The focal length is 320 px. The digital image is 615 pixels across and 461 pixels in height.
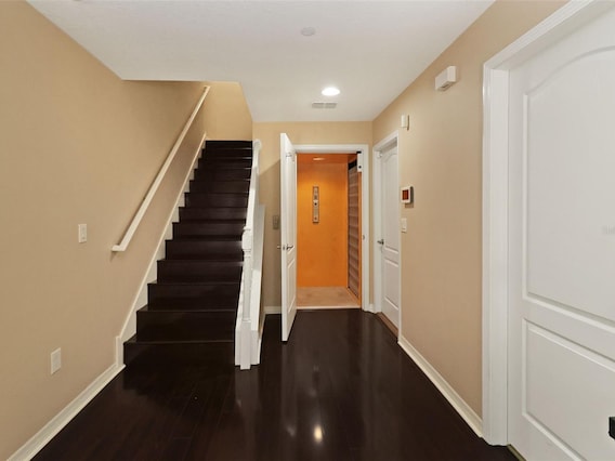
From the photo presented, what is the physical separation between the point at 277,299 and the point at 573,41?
3.42m

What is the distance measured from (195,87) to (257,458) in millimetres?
4496

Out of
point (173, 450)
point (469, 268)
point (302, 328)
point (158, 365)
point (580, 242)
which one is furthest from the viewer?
point (302, 328)

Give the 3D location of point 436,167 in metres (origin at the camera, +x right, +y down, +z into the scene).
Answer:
(0.92, -0.45, 2.37)

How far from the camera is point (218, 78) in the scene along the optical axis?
2.59 metres

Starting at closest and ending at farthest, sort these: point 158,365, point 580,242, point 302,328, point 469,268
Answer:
point 580,242
point 469,268
point 158,365
point 302,328

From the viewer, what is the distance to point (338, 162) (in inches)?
225

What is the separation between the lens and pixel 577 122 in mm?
1348

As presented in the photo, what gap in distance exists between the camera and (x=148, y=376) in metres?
2.44

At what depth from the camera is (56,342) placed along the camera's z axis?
184cm

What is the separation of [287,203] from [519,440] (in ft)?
7.83

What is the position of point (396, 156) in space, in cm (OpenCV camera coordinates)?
(93, -78, 344)

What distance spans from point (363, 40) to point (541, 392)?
2.14 m

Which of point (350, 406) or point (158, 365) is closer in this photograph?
point (350, 406)

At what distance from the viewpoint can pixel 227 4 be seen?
1.64 m

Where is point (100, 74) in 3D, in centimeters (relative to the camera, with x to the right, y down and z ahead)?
(-146, -110, 223)

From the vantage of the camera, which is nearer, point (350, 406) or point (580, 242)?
point (580, 242)

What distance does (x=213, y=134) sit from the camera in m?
5.53

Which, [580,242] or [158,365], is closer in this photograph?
[580,242]

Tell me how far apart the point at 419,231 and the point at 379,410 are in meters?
1.38

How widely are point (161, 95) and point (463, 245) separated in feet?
10.4

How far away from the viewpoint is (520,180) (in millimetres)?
1660

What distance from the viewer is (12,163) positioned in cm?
154
